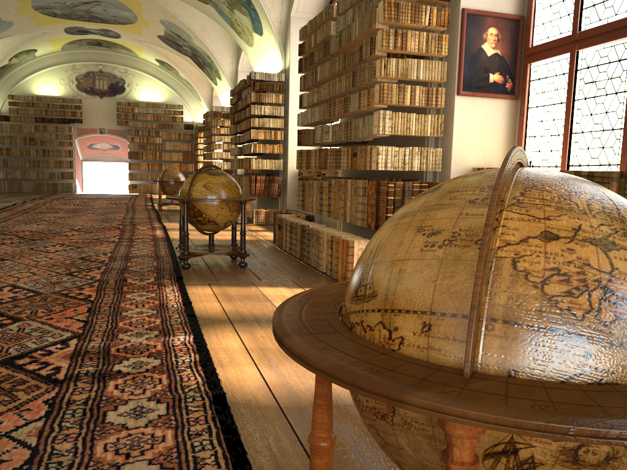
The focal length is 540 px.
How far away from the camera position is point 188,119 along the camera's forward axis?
3026 centimetres

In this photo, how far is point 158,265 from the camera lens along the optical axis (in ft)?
24.9

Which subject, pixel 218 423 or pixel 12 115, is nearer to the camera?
pixel 218 423

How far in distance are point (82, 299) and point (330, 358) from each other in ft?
16.4

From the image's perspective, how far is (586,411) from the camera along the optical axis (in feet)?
2.93

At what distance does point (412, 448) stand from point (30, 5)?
23.7 metres

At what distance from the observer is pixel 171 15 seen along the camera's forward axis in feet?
63.8

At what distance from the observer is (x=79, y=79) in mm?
28371

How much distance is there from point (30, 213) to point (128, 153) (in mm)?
14250

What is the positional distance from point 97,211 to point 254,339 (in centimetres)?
1376

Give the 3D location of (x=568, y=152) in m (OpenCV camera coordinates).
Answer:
(2.82, -1.04, 6.00)

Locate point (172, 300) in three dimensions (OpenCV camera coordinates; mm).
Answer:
(-1451, 559, 5580)

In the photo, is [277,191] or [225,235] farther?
[277,191]

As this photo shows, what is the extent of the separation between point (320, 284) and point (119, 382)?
11.5ft

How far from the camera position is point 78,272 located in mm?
6916

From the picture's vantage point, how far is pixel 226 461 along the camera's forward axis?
2512mm

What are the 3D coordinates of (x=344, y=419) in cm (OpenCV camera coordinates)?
(17, 97, 303)

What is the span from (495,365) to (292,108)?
13428mm

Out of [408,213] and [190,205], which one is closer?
[408,213]

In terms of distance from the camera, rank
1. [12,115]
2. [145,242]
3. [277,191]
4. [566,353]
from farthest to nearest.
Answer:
[12,115]
[277,191]
[145,242]
[566,353]

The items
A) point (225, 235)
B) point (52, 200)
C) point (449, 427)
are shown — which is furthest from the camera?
point (52, 200)

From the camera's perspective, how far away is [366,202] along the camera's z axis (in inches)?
267

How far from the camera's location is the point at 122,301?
18.0 feet
